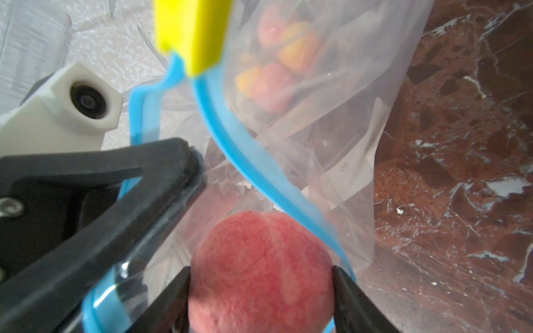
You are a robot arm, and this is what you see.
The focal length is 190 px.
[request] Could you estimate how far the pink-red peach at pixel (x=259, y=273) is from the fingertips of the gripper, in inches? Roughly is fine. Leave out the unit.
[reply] 1
